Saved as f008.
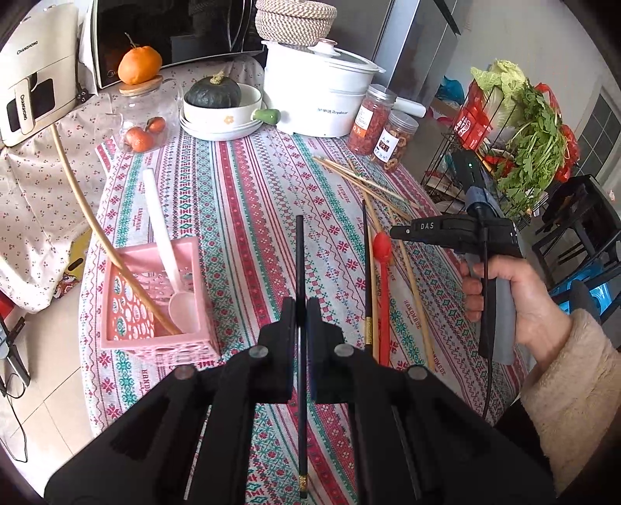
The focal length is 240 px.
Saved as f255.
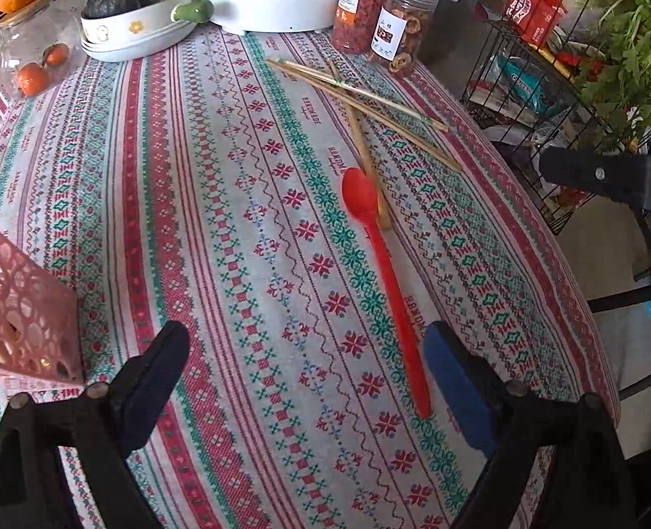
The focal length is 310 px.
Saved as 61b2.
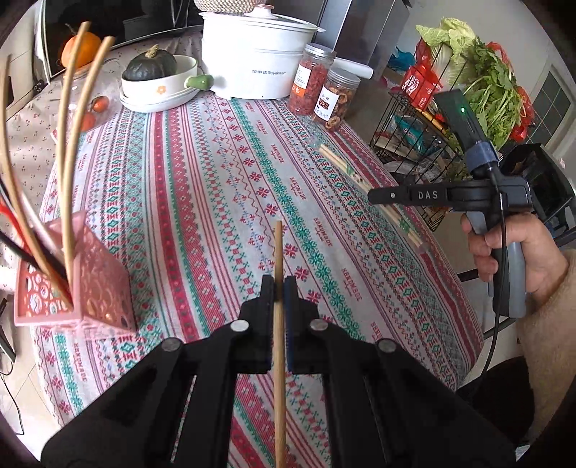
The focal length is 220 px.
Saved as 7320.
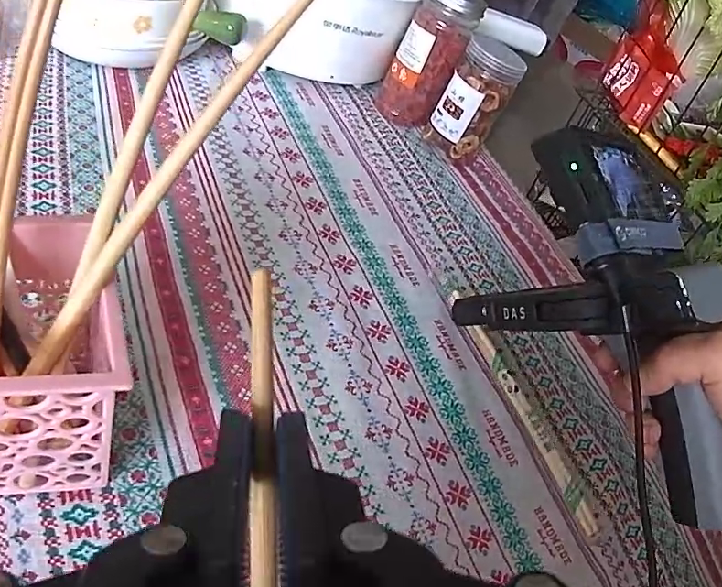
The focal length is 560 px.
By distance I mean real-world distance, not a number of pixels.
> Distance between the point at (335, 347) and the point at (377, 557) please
26.1 cm
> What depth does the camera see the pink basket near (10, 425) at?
16.3 cm
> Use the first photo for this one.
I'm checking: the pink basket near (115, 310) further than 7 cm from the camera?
yes
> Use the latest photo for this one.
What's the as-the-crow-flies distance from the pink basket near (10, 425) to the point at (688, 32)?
64.9 cm
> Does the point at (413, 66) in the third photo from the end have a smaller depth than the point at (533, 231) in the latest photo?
yes
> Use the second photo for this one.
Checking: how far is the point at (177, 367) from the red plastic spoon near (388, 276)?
15.1 cm
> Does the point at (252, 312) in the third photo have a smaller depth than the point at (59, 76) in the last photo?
yes
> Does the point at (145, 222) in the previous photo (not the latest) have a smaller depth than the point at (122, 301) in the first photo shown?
no
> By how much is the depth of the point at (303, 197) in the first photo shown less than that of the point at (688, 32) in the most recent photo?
12.0 cm
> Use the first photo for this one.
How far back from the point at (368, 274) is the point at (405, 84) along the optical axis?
31.2 cm
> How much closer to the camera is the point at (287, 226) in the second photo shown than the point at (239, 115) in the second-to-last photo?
14.1 cm
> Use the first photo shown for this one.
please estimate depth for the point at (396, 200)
39.9 cm
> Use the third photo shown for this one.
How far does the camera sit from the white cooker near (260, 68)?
31.9 cm
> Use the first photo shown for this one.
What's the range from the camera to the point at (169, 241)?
15.0 cm
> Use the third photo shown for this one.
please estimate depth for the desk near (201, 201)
25.1 cm
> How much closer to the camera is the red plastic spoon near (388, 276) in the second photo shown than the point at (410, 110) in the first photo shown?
29.3 cm
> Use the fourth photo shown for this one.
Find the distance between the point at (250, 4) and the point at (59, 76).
18.7 cm
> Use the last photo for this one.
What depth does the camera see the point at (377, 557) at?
7.3 cm
